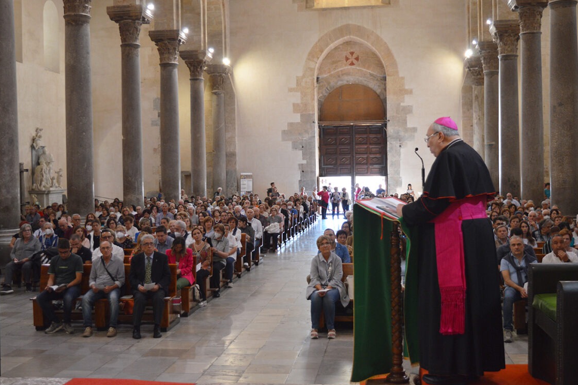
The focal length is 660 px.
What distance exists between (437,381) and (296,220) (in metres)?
17.2

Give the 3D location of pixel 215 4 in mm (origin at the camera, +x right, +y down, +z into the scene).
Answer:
(-3287, -8385, 29476)

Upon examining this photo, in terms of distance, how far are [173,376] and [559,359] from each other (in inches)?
149

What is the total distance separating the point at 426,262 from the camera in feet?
14.6

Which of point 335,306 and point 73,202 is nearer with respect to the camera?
point 335,306

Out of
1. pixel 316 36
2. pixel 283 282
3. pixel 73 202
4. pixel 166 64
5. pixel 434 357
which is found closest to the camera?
pixel 434 357

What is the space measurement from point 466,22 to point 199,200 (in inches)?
591

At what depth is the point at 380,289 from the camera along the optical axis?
199 inches

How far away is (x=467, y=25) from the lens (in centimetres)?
2870

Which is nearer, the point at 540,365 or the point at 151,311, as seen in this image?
the point at 540,365

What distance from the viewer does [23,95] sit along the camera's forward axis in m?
22.6

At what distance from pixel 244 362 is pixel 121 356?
4.60 feet

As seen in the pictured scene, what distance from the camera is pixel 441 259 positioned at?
434cm

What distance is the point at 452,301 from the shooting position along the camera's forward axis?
4.28 metres

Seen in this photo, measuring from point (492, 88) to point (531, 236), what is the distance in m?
14.9

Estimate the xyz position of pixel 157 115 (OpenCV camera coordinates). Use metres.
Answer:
(-5.93, -3.48, 29.77)

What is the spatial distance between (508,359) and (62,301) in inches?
235

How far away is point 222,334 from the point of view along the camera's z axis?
8.27m

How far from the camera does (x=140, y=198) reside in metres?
18.2

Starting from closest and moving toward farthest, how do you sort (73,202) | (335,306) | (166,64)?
(335,306), (73,202), (166,64)

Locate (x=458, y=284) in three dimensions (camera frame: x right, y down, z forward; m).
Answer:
(1.10, 0.59, 4.30)

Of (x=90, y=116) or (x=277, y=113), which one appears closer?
(x=90, y=116)

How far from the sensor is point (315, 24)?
30.3m
